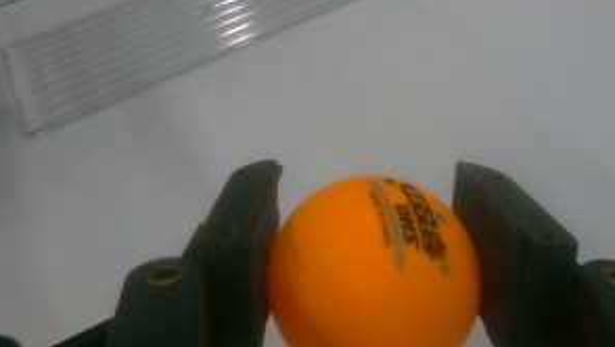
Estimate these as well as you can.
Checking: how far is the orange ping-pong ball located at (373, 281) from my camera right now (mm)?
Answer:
64 millimeters
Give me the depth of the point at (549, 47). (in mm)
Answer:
253 millimeters
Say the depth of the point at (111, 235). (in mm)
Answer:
205 millimeters
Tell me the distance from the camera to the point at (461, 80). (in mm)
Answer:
243 millimeters
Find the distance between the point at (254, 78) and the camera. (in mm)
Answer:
257 millimeters
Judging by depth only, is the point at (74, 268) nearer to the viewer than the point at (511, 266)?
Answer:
No
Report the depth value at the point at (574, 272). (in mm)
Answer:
68 millimeters
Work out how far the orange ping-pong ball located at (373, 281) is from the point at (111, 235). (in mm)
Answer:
171 millimeters
